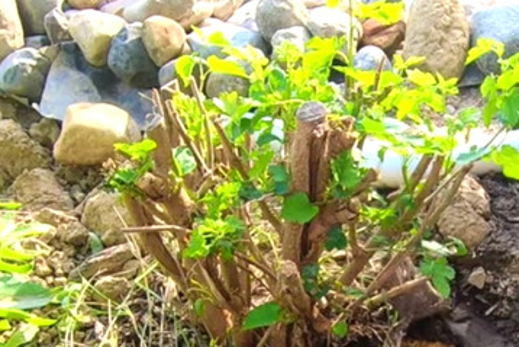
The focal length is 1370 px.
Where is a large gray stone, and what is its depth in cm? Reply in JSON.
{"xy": [90, 89], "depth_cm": 217.1}
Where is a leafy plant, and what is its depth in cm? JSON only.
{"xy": [308, 185], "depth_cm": 155.3}
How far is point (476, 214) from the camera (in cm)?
191.1
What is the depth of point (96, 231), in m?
1.940
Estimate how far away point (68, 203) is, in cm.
199.9
